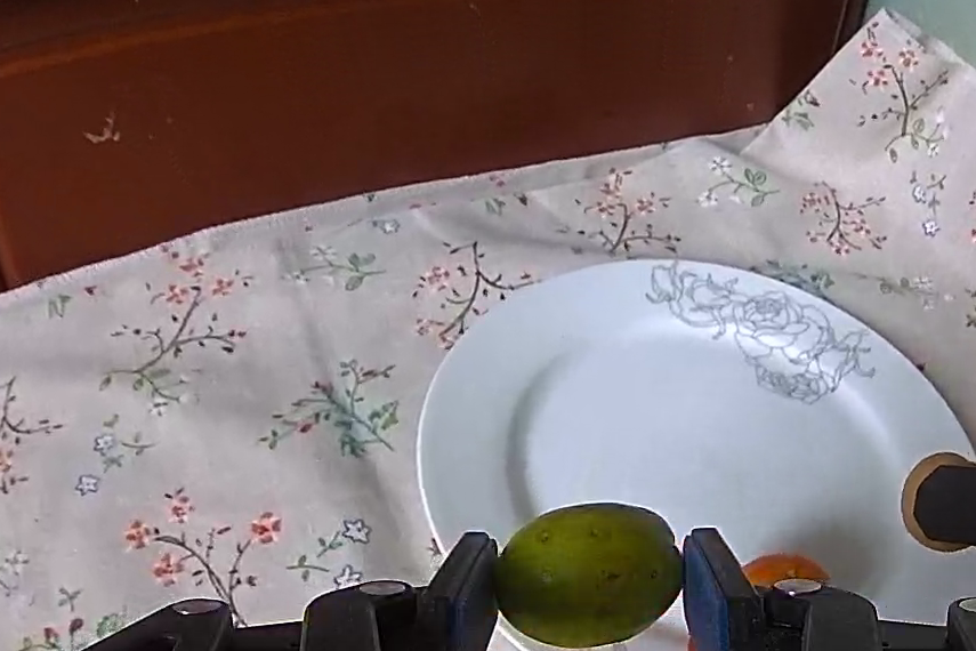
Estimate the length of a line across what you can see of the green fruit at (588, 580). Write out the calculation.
Physical size ≈ 2.5 cm
Edge pixels: (578, 506), (598, 645)
Size in the image = √((598 - 578)² + (645 - 506)²) = 140 px
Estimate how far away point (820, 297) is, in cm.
37.2
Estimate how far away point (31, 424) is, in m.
0.268
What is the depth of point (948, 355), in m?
0.364
